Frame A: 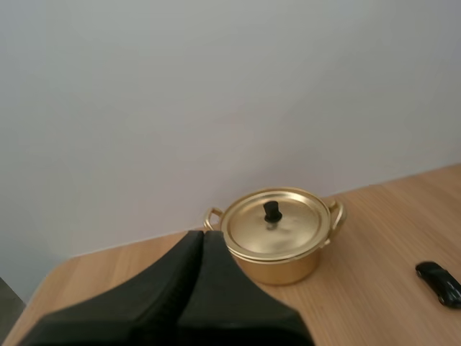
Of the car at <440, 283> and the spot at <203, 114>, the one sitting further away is the spot at <203, 114>.
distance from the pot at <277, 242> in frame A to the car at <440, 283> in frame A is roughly 0.202 m
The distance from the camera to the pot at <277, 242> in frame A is 0.383 m.
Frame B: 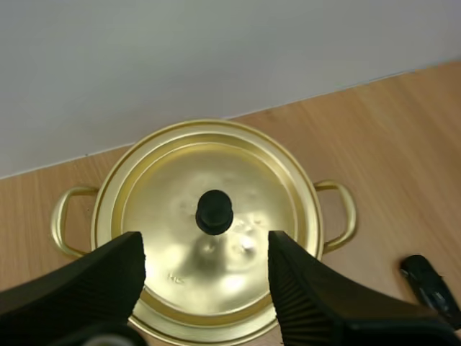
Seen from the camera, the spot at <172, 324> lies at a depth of 0.179 m.
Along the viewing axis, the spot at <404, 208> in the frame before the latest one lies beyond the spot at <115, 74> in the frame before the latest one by 0.071 m.
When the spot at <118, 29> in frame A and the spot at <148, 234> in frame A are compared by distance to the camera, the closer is the spot at <118, 29> in frame A.
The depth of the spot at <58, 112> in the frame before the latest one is 0.434 m.
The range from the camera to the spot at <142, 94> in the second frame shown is 0.245 m.
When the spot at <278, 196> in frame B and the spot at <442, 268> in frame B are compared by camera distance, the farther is the spot at <442, 268> in frame B.
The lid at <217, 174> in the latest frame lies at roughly 0.221 m from the camera.
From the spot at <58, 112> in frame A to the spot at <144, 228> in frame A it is 0.256 m.
